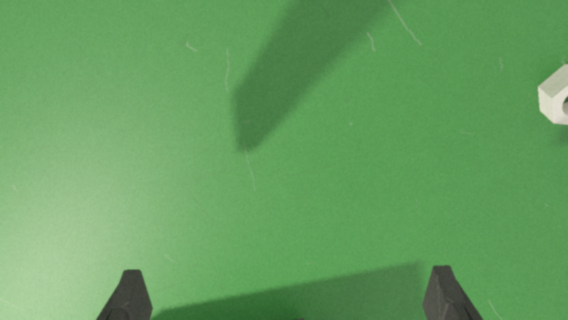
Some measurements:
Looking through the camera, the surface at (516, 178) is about 15.6 centimeters away.
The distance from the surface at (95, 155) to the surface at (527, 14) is 14.3 centimeters.
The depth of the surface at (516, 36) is 12.5 centimeters.
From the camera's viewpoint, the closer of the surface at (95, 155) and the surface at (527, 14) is the surface at (527, 14).
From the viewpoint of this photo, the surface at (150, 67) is 12.9 centimeters away.
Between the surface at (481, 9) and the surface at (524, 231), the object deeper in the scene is the surface at (524, 231).
